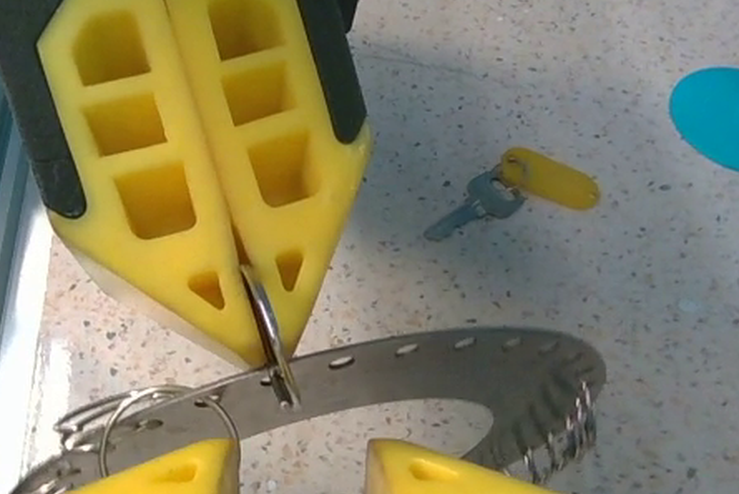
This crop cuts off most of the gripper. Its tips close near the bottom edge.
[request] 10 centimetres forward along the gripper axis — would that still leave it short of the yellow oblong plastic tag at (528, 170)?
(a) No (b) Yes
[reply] (b) Yes
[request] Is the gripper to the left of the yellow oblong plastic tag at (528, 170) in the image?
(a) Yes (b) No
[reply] (a) Yes
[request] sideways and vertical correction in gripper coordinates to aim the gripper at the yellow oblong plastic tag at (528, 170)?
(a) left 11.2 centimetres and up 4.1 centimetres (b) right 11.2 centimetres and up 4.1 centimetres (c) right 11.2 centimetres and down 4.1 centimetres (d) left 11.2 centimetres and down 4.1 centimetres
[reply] (c) right 11.2 centimetres and down 4.1 centimetres
